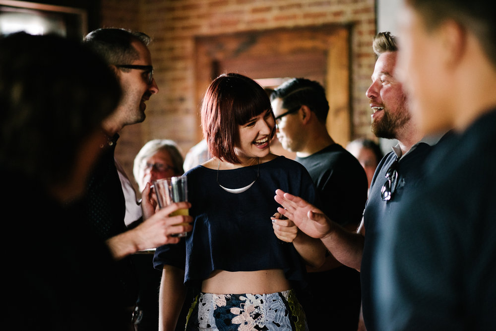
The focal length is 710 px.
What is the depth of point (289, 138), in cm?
280.0
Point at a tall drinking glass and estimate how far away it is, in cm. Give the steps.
Pixel: (172, 195)
Opposite edges: (168, 178), (182, 236)
Span in pixels = sqrt((182 - 168)^2 + (236 - 178)^2) = 60 px
True span: about 14.7 cm
Depth = focal length * true span / span in pixels = 710 * 14.7 / 60 = 173.9 cm
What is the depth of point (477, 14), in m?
1.218
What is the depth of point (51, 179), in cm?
129.4
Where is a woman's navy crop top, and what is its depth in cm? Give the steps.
Pixel: (238, 222)
Opposite edges: (157, 268), (306, 172)
Span in pixels = sqrt((306 - 157)^2 + (268 - 172)^2) = 177 px
True span: about 48.4 cm
Depth = focal length * true span / span in pixels = 710 * 48.4 / 177 = 194.1 cm
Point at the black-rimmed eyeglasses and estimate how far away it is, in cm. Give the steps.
Pixel: (390, 182)
Opposite edges: (385, 200), (397, 157)
Span in pixels = sqrt((397 - 385)^2 + (200 - 157)^2) = 45 px
True span: about 11.2 cm
Depth = focal length * true span / span in pixels = 710 * 11.2 / 45 = 176.7 cm
